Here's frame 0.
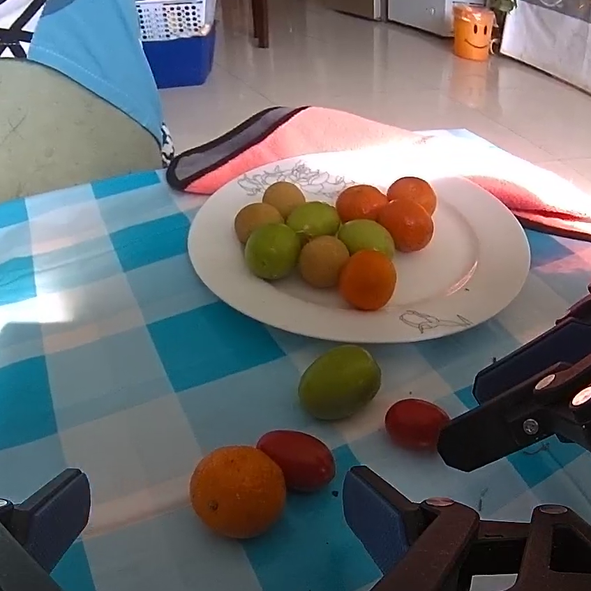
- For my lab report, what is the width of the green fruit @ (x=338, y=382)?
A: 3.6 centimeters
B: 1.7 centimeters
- A
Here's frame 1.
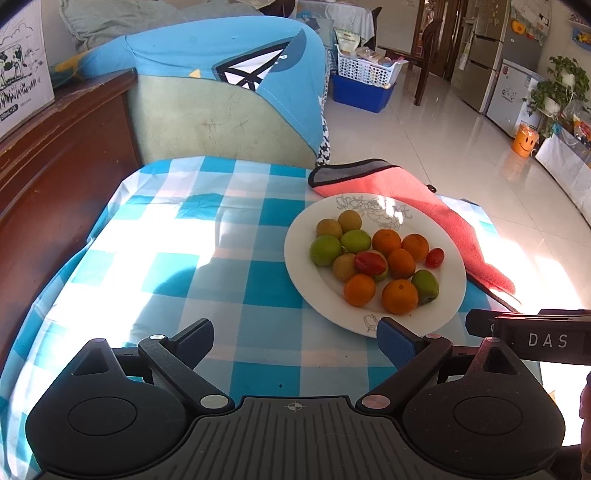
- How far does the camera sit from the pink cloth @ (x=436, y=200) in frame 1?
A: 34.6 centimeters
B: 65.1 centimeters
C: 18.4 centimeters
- A
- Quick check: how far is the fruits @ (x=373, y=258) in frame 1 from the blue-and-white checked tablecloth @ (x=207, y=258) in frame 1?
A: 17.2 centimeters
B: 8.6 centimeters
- A
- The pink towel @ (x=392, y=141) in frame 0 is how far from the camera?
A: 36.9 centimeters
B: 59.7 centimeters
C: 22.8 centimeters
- A
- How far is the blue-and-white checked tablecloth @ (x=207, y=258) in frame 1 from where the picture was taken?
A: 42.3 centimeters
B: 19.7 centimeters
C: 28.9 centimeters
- C
